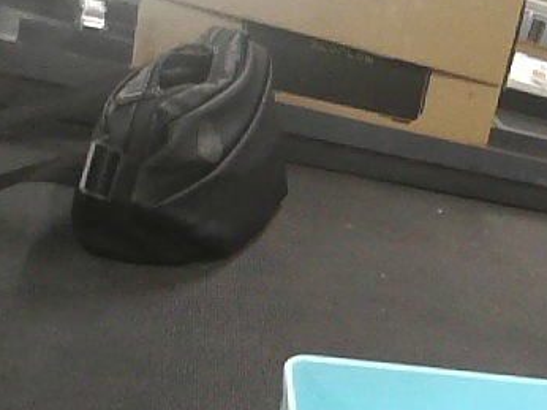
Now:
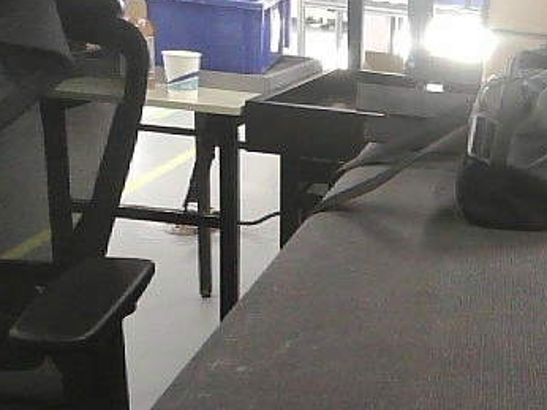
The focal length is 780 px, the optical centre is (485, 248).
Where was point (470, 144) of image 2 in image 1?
[84, 178]
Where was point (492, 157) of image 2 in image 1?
[112, 194]
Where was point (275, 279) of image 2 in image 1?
out of view
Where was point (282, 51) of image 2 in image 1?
out of view
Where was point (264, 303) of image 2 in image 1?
out of view
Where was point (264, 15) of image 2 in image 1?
out of view
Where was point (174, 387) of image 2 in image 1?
out of view
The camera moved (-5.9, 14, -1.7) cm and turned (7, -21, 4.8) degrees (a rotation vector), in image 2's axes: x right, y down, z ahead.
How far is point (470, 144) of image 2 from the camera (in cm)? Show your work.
Same point in image 1: (84, 178)
Lens distortion: small
Corrected for the turn = (84, 178) rotated by (-7, 21, -4.8) degrees = (400, 296)
Disparity in y = 296 - 144 = 152 px
Pixels from centre = 296 - 248 = 48 px
Depth = (focal length · move down - pixels from centre · move ahead) / disparity = (780 · 14 - 48 · (-1.7)) / 152 = (10920 - (-81.6)) / 152 = 11001.6 / 152 = 72.4 cm
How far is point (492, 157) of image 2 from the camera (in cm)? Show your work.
Same point in image 1: (112, 194)
Lens distortion: small
Corrected for the turn = (112, 194) rotated by (-7, 21, -4.8) degrees = (424, 308)
Disparity in y = 308 - 157 = 151 px
Pixels from centre = 308 - 248 = 60 px
Depth = (focal length · move down - pixels from centre · move ahead) / disparity = (780 · 14 - 60 · (-1.7)) / 151 = (10920 - (-102)) / 151 = 11022 / 151 = 73.0 cm
